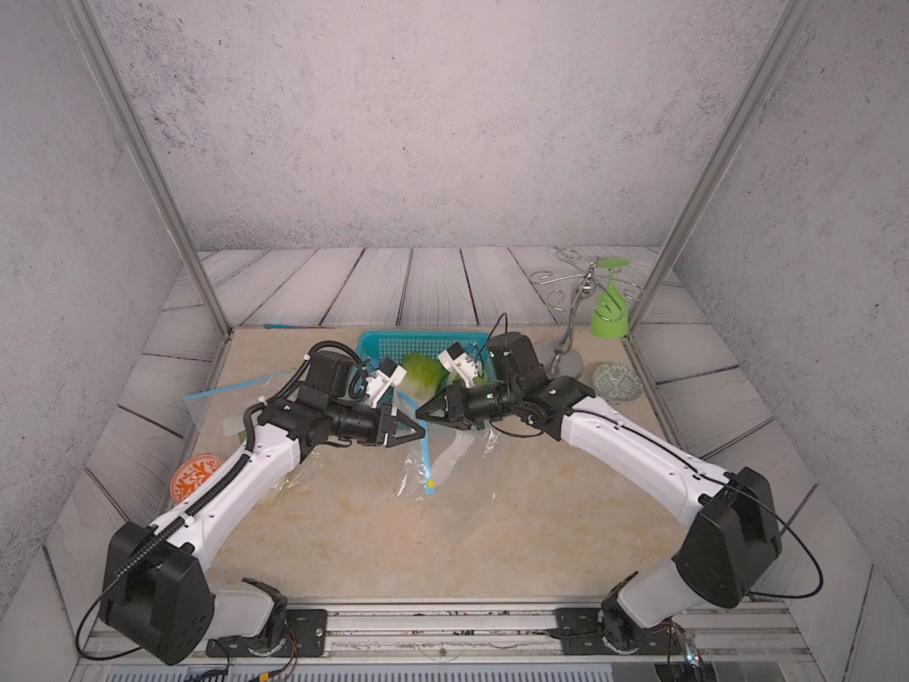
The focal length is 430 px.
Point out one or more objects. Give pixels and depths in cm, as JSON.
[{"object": "silver metal cup rack", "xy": [576, 273], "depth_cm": 93.1}, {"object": "aluminium front rail", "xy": [388, 629], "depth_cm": 76.0}, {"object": "green plastic goblet", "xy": [611, 314], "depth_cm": 86.7}]
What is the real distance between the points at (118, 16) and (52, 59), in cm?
14.1
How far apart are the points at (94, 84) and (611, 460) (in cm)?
105.0
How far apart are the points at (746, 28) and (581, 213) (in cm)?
39.4
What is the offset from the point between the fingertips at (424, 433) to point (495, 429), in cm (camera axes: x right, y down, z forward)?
11.1, -1.5, -5.0
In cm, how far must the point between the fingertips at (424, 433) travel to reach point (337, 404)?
16.2
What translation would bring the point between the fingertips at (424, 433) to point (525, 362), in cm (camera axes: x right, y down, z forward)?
14.3, -12.2, -10.4
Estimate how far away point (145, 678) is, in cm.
70.8
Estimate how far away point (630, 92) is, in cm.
82.3
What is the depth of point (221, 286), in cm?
116.3
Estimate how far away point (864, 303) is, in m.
0.632
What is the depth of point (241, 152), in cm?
90.2
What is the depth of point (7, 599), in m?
0.591
